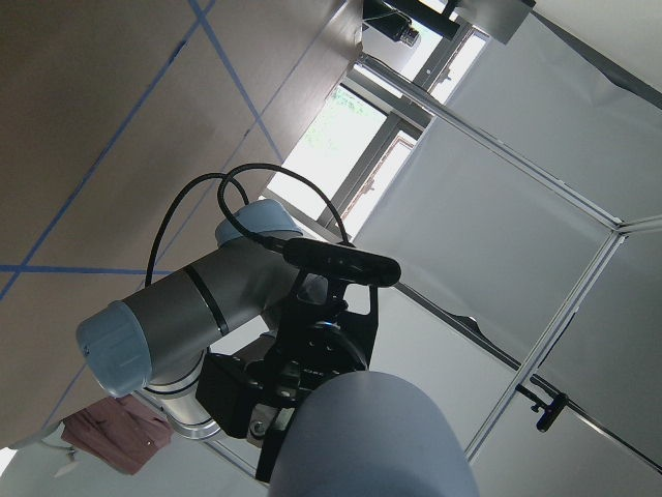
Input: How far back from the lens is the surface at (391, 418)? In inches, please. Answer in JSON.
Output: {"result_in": 6.8}
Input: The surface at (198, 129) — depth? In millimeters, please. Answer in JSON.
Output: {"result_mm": 806}
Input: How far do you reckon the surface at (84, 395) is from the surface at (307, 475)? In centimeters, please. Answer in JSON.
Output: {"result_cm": 112.9}
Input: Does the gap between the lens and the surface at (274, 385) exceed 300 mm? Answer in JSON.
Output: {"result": false}
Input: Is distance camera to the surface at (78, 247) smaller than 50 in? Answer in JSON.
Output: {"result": true}
